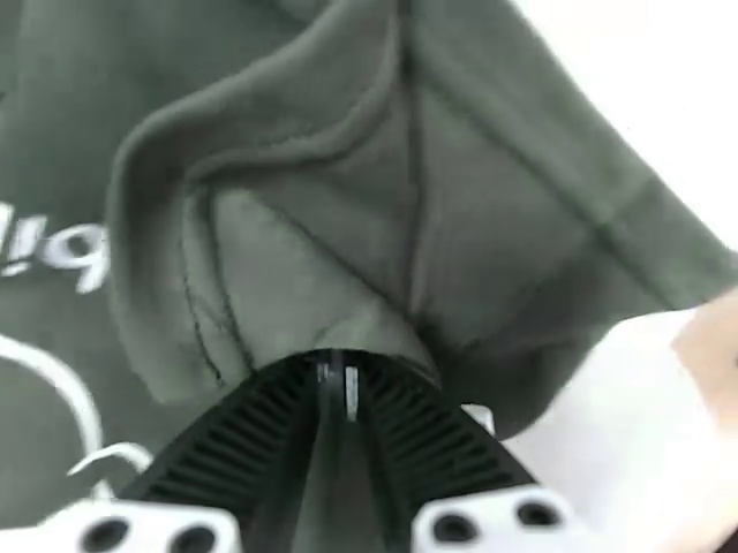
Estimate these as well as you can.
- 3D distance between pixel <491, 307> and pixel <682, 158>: 5.2 centimetres
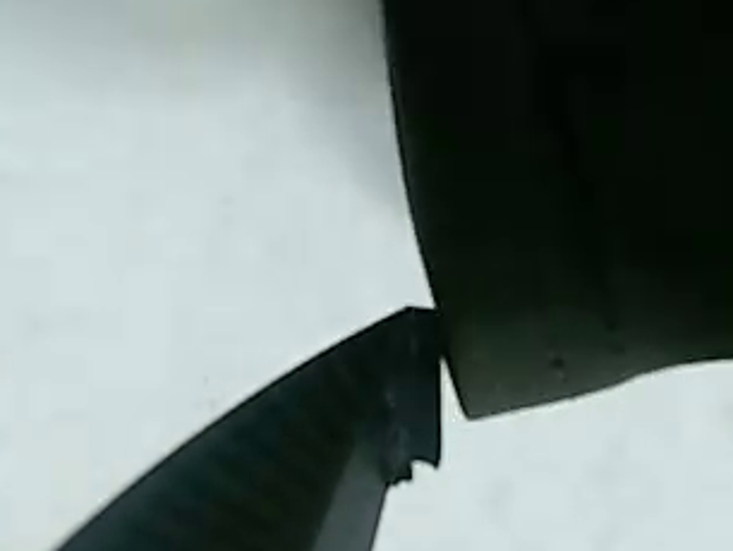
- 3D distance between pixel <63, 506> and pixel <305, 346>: 4.4 centimetres
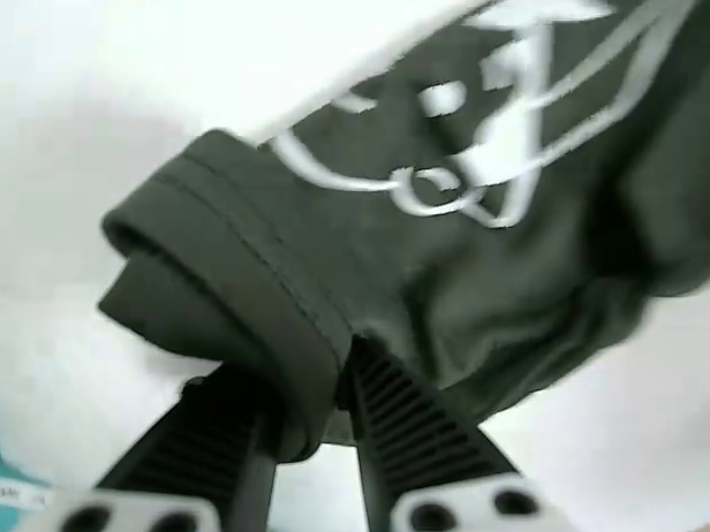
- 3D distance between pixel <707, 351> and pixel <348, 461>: 15.5 centimetres
